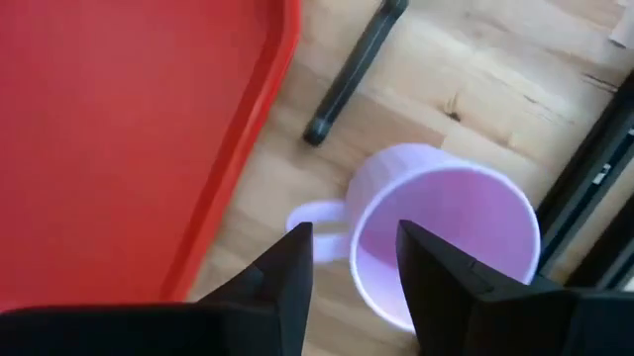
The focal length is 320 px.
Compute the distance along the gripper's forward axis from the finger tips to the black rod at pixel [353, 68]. about 0.111 meters
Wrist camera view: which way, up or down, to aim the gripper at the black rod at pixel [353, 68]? up
